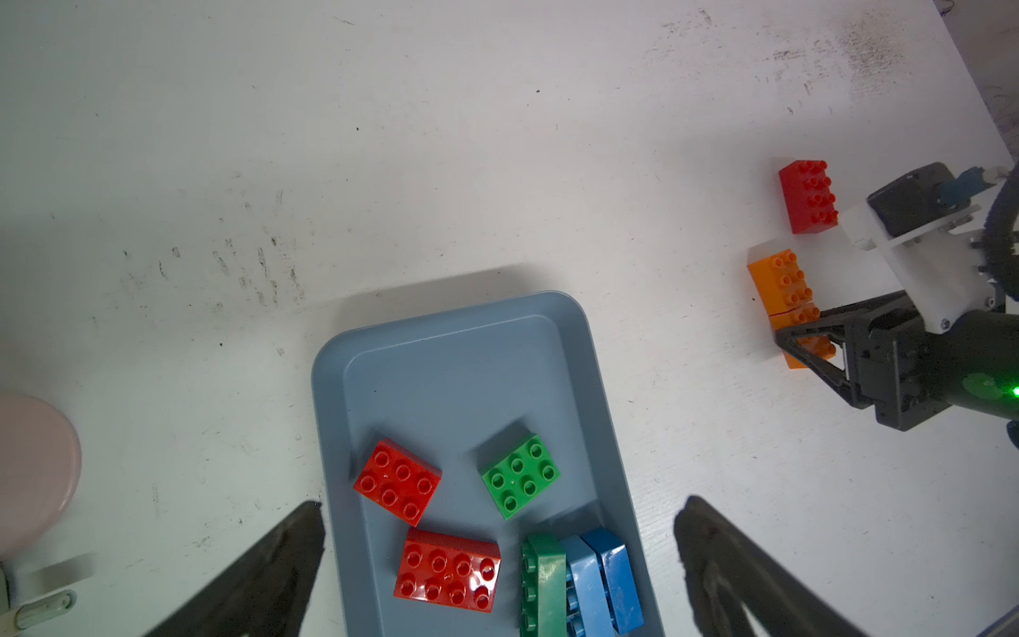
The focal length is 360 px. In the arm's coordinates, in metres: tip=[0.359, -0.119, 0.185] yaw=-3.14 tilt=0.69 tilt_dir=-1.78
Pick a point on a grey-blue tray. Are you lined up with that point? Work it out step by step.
Grey-blue tray: pixel (454, 381)
Spot straight below the gripper: (464, 435)
Error right in the picture ≈ -0.008 m
Error up in the picture ≈ 0.037 m
Picture right, in the arm's axes = (cos(yaw), sin(yaw)) = (cos(-3.14), sin(-3.14)) = (-1.000, -0.002)
Picture up, in the arm's axes = (-sin(yaw), cos(yaw)) = (0.002, -1.000)
Move = error right * picture right + error up * picture up = -0.008 * (-1.000, -0.002) + 0.037 * (0.002, -1.000) = (0.008, -0.037) m
Target = tip + move = (0.359, -0.119) + (0.008, -0.037) = (0.367, -0.156) m
Length of the move = sqrt(0.008^2 + (-0.037)^2) = 0.038 m
Lined up (within 0.02 m)? 0.038 >= 0.02, so no
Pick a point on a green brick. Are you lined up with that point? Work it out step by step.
Green brick: pixel (525, 472)
Spot straight below the gripper: (464, 435)
Error right in the picture ≈ 0.042 m
Error up in the picture ≈ -0.021 m
Picture right, in the arm's axes = (cos(yaw), sin(yaw)) = (cos(-3.14), sin(-3.14)) = (-1.000, -0.002)
Picture up, in the arm's axes = (-sin(yaw), cos(yaw)) = (0.002, -1.000)
Move = error right * picture right + error up * picture up = 0.042 * (-1.000, -0.002) + (-0.021) * (0.002, -1.000) = (-0.042, 0.021) m
Target = tip + move = (0.359, -0.119) + (-0.042, 0.021) = (0.317, -0.098) m
Length of the move = sqrt((-0.042)^2 + 0.021^2) = 0.047 m
Lined up (within 0.02 m)? 0.047 >= 0.02, so no
